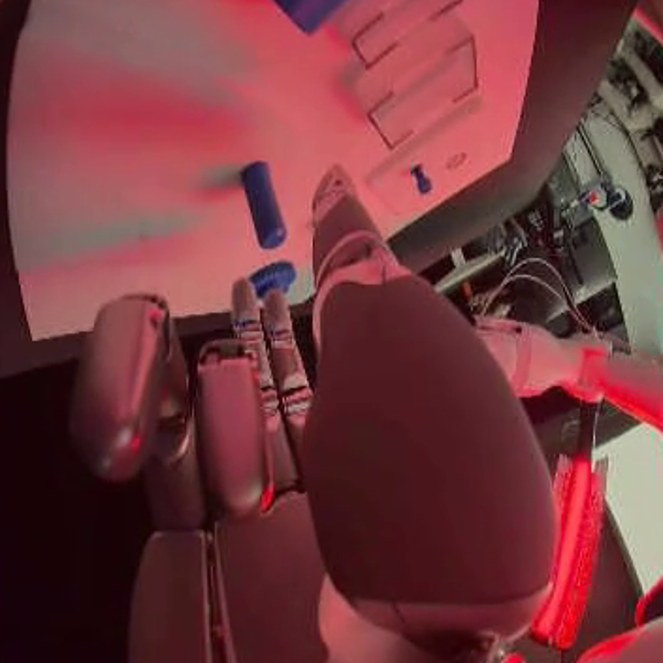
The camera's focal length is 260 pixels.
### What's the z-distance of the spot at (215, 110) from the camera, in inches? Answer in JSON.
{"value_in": 4}

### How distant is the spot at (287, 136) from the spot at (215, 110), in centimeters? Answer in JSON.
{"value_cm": 5}

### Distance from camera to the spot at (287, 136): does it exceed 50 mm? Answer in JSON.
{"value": true}

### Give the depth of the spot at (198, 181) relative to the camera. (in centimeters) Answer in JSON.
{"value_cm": 12}

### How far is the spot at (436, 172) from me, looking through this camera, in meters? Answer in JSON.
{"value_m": 0.22}

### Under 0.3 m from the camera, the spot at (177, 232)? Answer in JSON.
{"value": true}

